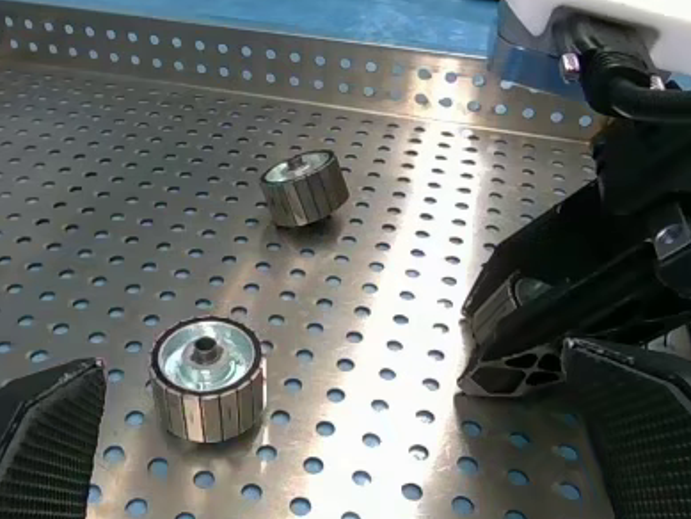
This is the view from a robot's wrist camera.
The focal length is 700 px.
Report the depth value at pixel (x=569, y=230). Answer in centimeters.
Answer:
It's 22.6 centimeters away.
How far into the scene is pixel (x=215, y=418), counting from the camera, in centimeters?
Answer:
20.0 centimeters.
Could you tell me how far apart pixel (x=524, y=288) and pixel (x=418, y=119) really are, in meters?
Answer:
It's about 0.184 meters.
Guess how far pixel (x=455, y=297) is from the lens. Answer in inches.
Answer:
10.8 inches or so.
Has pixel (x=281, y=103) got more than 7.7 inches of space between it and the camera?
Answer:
yes
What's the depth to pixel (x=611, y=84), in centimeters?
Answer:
Looks like 14.7 centimeters.
